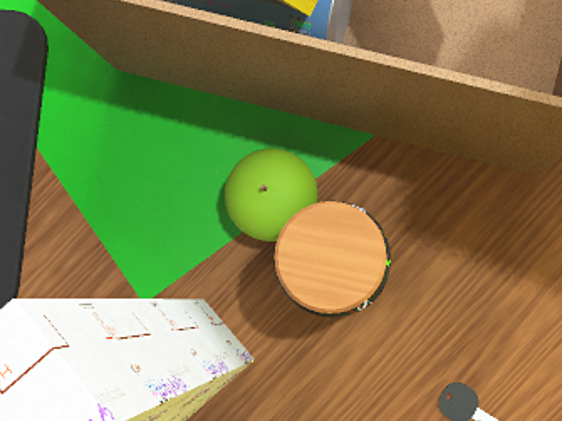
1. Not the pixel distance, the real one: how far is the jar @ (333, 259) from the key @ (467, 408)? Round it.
I get 17 centimetres.
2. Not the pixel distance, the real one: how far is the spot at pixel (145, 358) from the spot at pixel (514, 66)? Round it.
I get 33 centimetres.
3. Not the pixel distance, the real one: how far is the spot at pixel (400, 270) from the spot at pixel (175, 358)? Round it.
I get 21 centimetres.
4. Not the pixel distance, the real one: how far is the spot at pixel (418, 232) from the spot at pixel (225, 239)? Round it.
I get 13 centimetres.
